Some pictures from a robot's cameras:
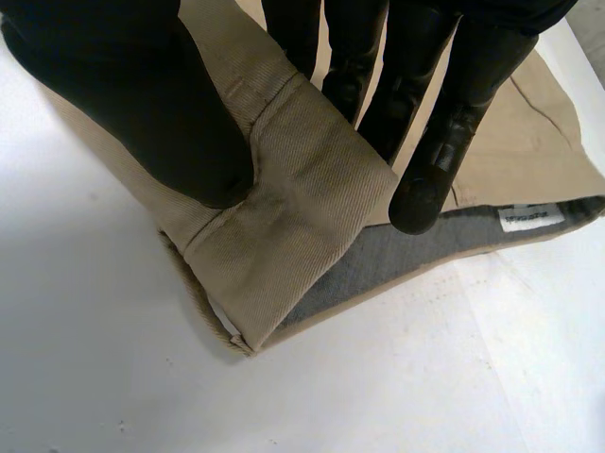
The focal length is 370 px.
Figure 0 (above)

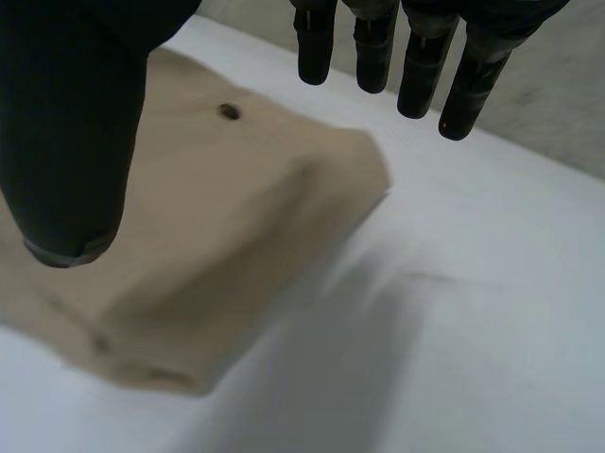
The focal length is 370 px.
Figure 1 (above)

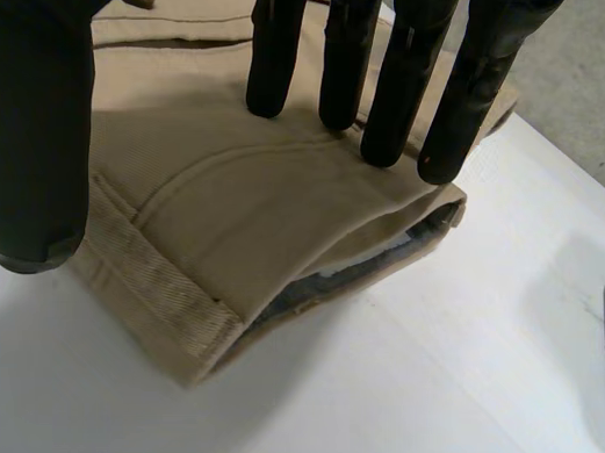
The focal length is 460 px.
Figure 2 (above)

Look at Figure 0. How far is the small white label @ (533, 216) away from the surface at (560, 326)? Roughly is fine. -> About 83 mm.
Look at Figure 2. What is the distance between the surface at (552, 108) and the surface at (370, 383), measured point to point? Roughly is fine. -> About 582 mm.
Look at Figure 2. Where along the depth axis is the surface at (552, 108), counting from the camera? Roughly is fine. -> About 614 mm.
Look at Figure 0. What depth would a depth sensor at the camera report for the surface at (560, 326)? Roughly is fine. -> About 260 mm.
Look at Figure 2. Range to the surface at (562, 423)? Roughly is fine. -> About 201 mm.
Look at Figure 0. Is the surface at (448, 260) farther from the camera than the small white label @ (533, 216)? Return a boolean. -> False
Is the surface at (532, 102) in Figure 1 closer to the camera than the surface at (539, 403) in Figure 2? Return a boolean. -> False
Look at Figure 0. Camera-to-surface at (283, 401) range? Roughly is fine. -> About 148 mm.
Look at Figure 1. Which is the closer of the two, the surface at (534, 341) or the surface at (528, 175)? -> The surface at (534, 341).
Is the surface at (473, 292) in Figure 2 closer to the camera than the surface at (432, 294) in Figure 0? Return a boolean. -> False
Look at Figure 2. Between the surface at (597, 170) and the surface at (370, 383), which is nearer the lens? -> The surface at (370, 383).
